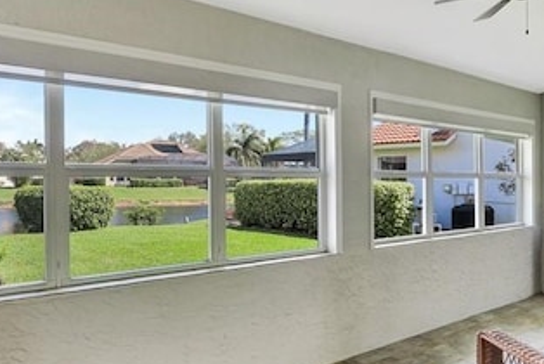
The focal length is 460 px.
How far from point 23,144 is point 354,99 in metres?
2.38

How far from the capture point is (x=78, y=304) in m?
2.30

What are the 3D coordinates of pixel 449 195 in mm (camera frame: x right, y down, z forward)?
(1743, 129, 4759)

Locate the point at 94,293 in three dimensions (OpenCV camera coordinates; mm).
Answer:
(-930, 581, 2348)

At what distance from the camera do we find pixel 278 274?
3.12m

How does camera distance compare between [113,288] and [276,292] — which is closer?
[113,288]

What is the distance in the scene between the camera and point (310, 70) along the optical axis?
334 centimetres

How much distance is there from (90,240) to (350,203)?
1948 millimetres

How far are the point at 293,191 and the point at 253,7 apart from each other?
1320 millimetres

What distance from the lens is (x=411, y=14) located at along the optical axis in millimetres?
3245

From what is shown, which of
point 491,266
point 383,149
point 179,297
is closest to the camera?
point 179,297

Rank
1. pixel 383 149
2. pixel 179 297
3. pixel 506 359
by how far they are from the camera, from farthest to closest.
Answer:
pixel 383 149 > pixel 179 297 > pixel 506 359

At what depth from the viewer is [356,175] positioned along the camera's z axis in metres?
3.61

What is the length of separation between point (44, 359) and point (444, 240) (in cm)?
350

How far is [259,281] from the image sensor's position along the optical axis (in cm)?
302

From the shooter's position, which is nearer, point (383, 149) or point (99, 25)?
point (99, 25)

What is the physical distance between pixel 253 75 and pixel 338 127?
0.84m

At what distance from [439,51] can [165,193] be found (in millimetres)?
2666

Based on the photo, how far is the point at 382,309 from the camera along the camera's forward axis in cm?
382

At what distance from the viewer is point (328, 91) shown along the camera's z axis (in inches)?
135

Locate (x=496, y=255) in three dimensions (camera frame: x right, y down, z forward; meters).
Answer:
(2.30, 0.76, 5.00)

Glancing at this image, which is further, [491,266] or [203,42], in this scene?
[491,266]

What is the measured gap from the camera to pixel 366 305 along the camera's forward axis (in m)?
3.70
